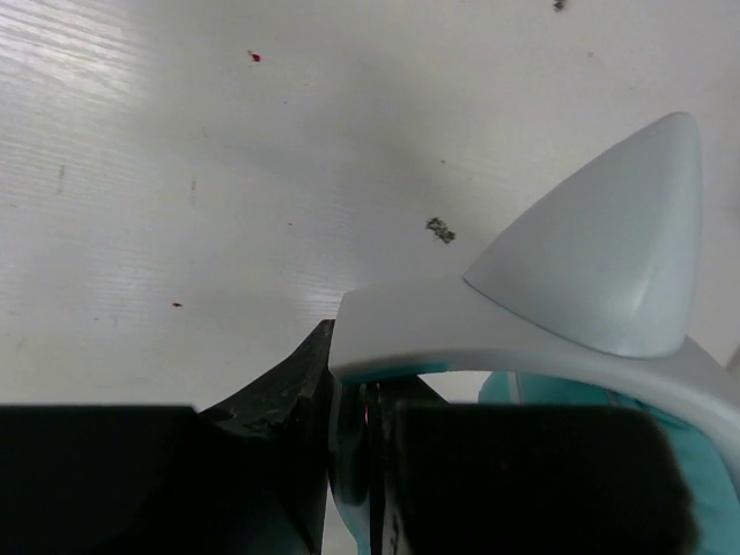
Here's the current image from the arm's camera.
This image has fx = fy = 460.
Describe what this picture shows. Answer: A black gripper is at a curved white and teal band with a pointed, ear-like piece, above a scuffed white surface with a few dark and red specks.
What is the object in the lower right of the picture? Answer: It is a curved white band with a teal inner side and a pointed ear-like piece on top, resembling a headband.
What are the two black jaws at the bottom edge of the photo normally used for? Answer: They are used for gripping and holding objects.
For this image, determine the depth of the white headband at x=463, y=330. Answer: roughly 0.095 m
